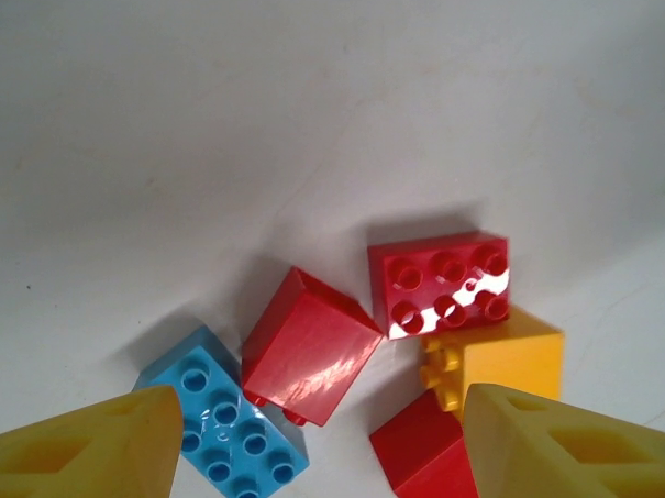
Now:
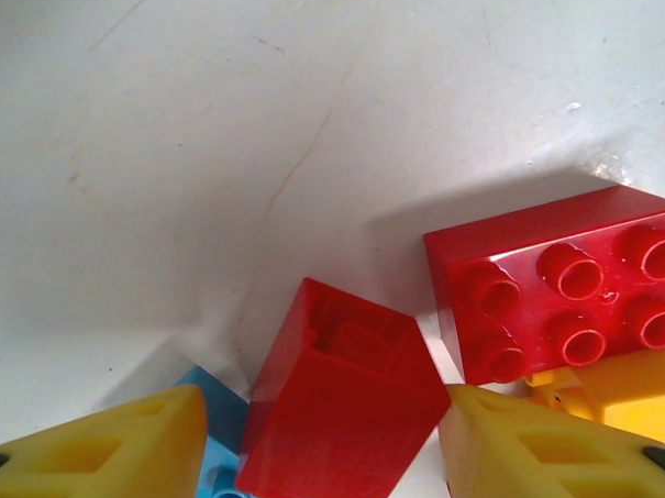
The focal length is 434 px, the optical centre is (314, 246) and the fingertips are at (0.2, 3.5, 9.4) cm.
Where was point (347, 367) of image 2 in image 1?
[325, 303]
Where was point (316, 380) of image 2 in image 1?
[306, 310]
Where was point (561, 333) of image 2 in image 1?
[443, 306]
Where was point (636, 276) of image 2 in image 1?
[483, 272]
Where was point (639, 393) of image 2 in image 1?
[484, 340]
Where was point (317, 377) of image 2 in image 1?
[307, 308]
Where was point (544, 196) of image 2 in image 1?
[438, 231]
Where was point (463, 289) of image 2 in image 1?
[389, 273]
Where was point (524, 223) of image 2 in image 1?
[426, 243]
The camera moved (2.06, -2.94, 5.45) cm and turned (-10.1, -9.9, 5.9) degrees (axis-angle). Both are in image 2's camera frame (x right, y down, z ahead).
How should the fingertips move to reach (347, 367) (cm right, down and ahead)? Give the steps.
Match in image 1: (325, 303)
Lens distortion: small
Without the rotation = (325, 303) rotated by (10.1, 9.9, -5.9) degrees = (403, 221)
Parallax in y = 221 − 367 = -146 px
Pixels from centre = 221 − 246 = -25 px
Depth = (focal length × move down − pixels from centre × move ahead) / parallax = (434 × (-2.94) − (-25) × 5.45) / (-146) = (-1275.96 − (-136.25)) / (-146) = -1139.71 / (-146) = 7.8 cm
Right of the camera = (x − centre x) × depth / focal length = (347 − 314) × 7.8 / 434 = 0.6 cm
Down from the camera = (y − centre y) × depth / focal length = (367 − 246) × 7.8 / 434 = 2.2 cm
From the fingertips = (right, down, depth) − fingertips = (0.6, 2.2, 7.8) − (0.2, 3.5, 9.4) = (0.4, -1.3, -1.6) cm
Between the fingers? no
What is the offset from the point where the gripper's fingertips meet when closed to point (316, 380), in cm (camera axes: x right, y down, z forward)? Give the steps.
Match in image 1: (306, 310)
Lens distortion: small
Without the rotation = (306, 310) rotated by (10.1, 9.9, -5.9) degrees = (384, 230)
Parallax in y = 230 − 380 = -150 px
Pixels from centre = 230 − 246 = -16 px
Depth = (focal length × move down − pixels from centre × move ahead) / parallax = (434 × (-2.94) − (-16) × 5.45) / (-150) = (-1275.96 − (-87.2)) / (-150) = -1188.76 / (-150) = 7.9 cm
Right of the camera = (x − centre x) × depth / focal length = (316 − 314) × 7.9 / 434 = 0.0 cm
Down from the camera = (y − centre y) × depth / focal length = (380 − 246) × 7.9 / 434 = 2.4 cm
From the fingertips = (right, down, depth) − fingertips = (0.0, 2.4, 7.9) − (0.2, 3.5, 9.4) = (-0.2, -1.1, -1.5) cm
Between the fingers? maybe
